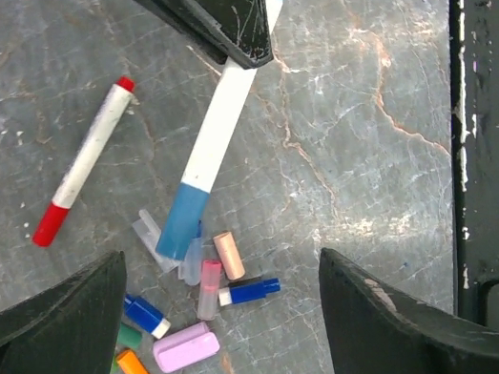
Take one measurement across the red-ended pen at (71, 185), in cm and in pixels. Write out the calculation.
Actual size ≈ 12.4 cm
Edges: (39, 246), (129, 78)
Size in pixels = √((129 − 39)² + (246 − 78)²) = 191 px
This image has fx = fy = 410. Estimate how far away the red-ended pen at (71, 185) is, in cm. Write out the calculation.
Distance = focal length × actual size / size in pixels = 410 × 12.4 / 191 = 26.6 cm
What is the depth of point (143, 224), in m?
0.274
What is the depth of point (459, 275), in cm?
28.8
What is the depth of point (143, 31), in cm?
26.3
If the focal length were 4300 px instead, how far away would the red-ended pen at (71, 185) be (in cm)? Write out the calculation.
Distance = focal length × actual size / size in pixels = 4300 × 12.4 / 191 = 279.2 cm
